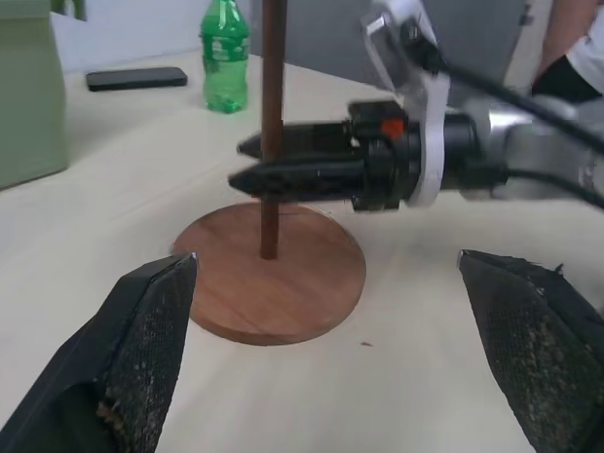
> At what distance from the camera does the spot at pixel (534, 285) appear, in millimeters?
73 millimeters
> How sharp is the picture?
The picture is somewhat soft and blurry, especially around the robot arm in the background.
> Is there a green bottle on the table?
Yes, there is.
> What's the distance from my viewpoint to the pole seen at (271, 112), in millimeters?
199 millimeters
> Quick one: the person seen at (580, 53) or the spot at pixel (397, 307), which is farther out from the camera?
the person seen at (580, 53)
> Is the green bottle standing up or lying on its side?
The green bottle is standing upright.
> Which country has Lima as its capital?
Peru
